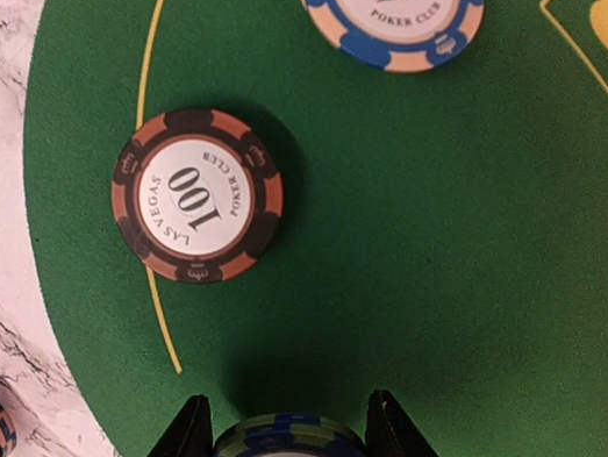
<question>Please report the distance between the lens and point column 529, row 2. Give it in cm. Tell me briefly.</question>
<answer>That's 8.7 centimeters.</answer>
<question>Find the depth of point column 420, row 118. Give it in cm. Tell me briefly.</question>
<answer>About 9.3 centimeters.</answer>
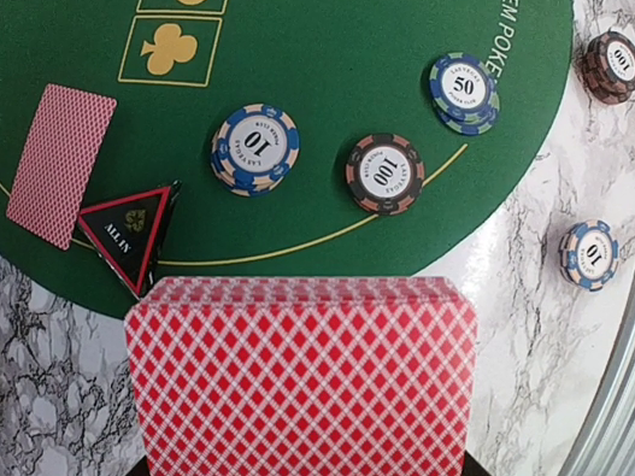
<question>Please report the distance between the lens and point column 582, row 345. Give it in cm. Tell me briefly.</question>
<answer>That's 22.1 centimeters.</answer>
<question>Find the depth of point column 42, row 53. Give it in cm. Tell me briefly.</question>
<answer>About 20.0 centimeters.</answer>
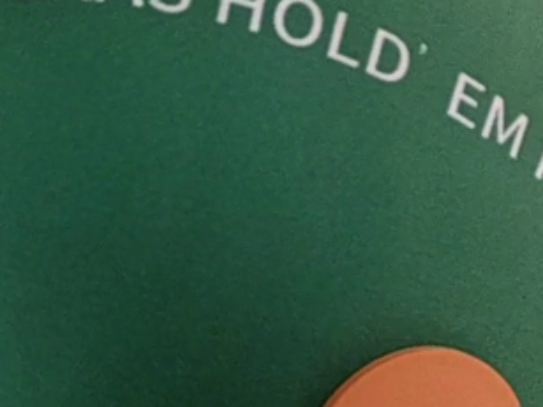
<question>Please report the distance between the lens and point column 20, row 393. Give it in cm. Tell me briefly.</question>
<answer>That's 8.9 centimeters.</answer>
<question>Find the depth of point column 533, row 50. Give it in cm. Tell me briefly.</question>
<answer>About 12.7 centimeters.</answer>
